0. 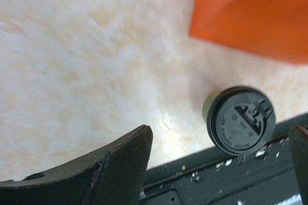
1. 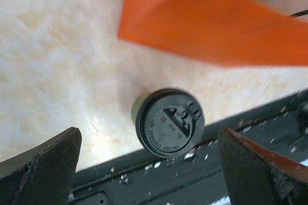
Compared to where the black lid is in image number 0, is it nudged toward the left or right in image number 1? left
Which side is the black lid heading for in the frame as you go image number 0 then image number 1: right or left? left
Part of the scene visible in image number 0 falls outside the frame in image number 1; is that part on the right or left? left
